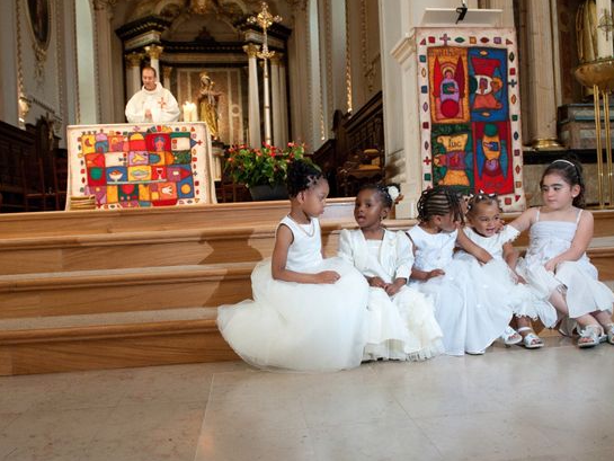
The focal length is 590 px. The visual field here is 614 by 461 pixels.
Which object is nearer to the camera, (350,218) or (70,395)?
(70,395)

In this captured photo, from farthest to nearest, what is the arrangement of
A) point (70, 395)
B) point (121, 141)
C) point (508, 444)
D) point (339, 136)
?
point (339, 136)
point (121, 141)
point (70, 395)
point (508, 444)

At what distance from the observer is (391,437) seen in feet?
5.75

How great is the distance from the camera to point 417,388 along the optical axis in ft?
7.39

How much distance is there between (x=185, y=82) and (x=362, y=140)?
8.07 m

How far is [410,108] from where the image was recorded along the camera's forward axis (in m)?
4.90

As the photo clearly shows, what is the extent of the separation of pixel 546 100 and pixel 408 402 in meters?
6.32

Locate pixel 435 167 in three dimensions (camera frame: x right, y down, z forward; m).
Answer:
(0.97, -0.48, 4.47)

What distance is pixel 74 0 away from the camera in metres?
13.7

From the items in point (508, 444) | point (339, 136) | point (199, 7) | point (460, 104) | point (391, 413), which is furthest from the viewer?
point (199, 7)

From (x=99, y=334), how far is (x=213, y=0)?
49.4 ft

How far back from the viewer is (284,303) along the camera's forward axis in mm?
2672

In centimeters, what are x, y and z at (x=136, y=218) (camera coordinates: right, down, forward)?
(-137, -10, 477)

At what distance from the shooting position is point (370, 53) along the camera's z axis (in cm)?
1036

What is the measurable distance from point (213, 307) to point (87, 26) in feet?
44.8

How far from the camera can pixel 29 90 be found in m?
10.8

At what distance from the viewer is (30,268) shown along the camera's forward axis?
142 inches

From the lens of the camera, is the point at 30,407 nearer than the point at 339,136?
Yes

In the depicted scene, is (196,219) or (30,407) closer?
(30,407)

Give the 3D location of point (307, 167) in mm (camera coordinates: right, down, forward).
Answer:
(0, -297, 2789)

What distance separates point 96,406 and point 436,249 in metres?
1.77

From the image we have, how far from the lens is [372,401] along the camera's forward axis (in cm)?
211

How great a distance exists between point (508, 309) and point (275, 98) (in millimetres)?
14359
